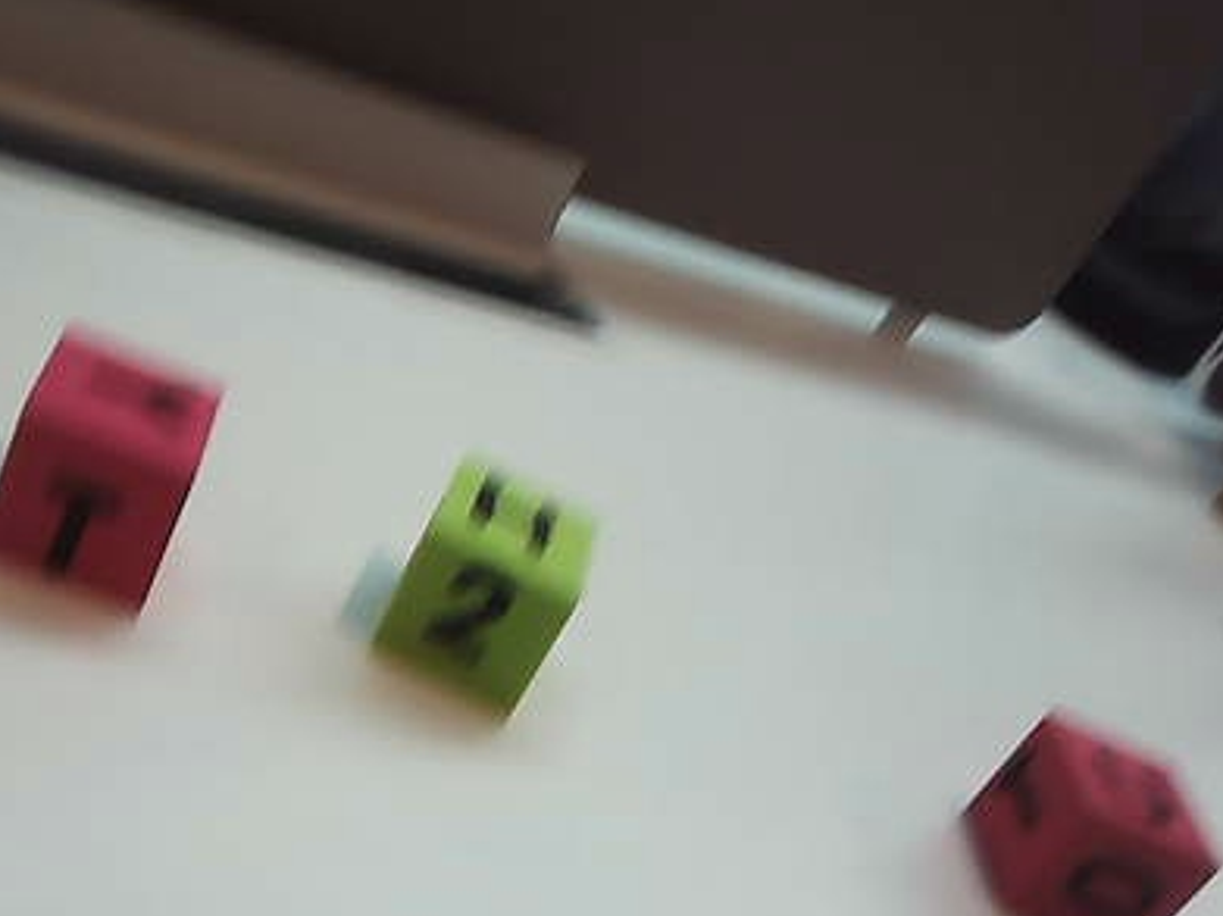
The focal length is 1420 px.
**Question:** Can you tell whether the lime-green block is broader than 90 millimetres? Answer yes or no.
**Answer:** no

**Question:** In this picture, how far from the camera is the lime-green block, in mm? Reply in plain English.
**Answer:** The lime-green block is at a depth of 425 millimetres.

